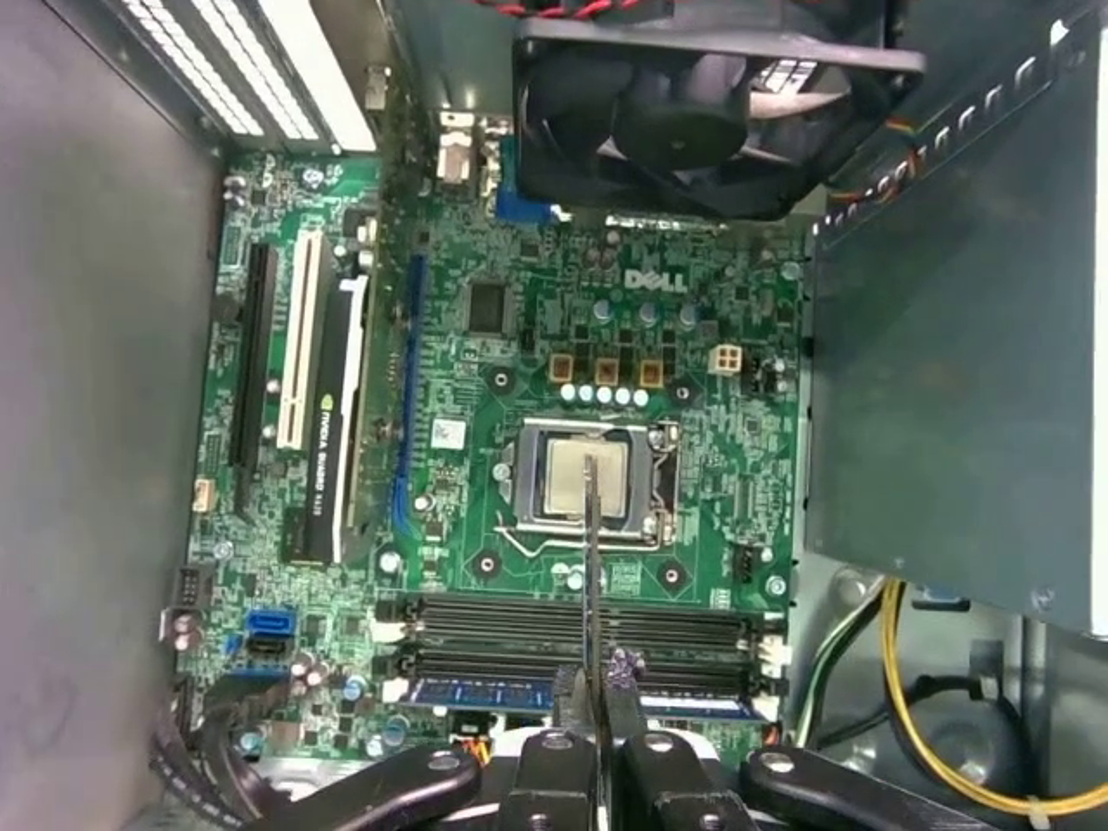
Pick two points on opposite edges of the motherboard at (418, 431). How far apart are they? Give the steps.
Actual size ≈ 24.4 cm
Opposite edges: (201, 422), (796, 447)
Apparent size = √((796 - 201)² + (447 - 422)²) = 596 px
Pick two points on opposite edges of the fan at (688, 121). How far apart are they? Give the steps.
Actual size ≈ 9.5 cm
Opposite edges: (516, 113), (873, 131)
Apparent size = √((873 - 516)² + (131 - 113)²) = 357 px
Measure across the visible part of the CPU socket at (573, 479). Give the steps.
Actual size ≈ 6.7 cm
Opposite edges: (511, 477), (676, 483)
Apparent size = √((676 - 511)² + (483 - 477)²) = 165 px
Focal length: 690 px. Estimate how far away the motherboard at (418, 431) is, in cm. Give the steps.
Distance from the camera = focal length · actual size / apparent size = 690 · 24.4 / 596 = 28.2 cm
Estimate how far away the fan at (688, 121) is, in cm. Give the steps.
Distance from the camera = focal length · actual size / apparent size = 690 · 9.5 / 357 = 18.4 cm
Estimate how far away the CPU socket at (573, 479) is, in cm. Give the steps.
Distance from the camera = focal length · actual size / apparent size = 690 · 6.7 / 165 = 28.0 cm
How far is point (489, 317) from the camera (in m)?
0.283
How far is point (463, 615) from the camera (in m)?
0.271
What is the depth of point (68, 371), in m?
0.201
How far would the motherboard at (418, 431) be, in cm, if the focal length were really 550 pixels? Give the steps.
Distance from the camera = focal length · actual size / apparent size = 550 · 24.4 / 596 = 22.5 cm
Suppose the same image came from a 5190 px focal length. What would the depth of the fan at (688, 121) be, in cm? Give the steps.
Distance from the camera = focal length · actual size / apparent size = 5190 · 9.5 / 357 = 138.1 cm
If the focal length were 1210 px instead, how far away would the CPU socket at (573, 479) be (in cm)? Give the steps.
Distance from the camera = focal length · actual size / apparent size = 1210 · 6.7 / 165 = 49.1 cm
